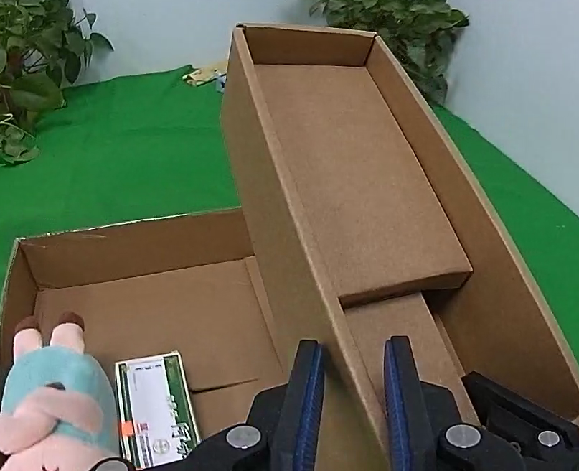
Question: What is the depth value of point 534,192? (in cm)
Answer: It's about 79.0 centimetres away.

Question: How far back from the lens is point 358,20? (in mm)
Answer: 927 millimetres from the camera.

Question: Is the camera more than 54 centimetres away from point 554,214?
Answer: Yes.

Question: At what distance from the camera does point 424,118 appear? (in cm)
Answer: Around 19.8 centimetres.

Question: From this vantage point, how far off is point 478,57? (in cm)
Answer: I'd say 87.8 centimetres.

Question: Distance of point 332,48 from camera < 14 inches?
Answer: Yes.

